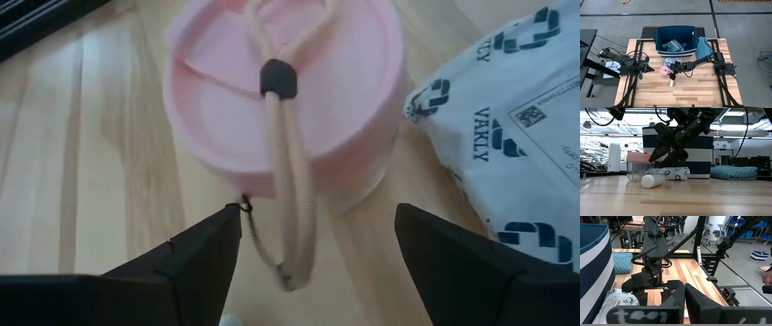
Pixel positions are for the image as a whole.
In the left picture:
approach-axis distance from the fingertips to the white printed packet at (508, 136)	0.8 in
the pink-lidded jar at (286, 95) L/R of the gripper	left
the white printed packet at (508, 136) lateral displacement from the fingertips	3.1 in to the right
